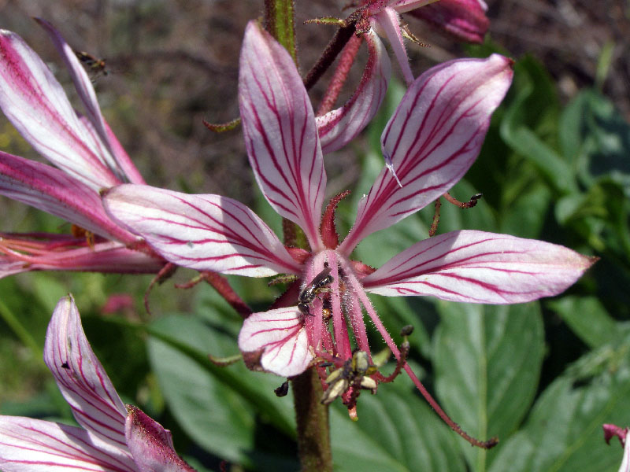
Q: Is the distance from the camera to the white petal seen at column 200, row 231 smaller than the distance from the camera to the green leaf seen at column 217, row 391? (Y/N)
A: Y
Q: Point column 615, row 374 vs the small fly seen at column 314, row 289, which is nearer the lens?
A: the small fly seen at column 314, row 289
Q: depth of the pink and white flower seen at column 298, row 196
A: about 11.0 cm
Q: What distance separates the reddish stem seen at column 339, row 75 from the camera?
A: about 11.6 cm
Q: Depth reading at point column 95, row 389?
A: about 10.8 cm
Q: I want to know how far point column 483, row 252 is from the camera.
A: about 10.4 cm
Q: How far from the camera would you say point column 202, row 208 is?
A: about 10.2 cm
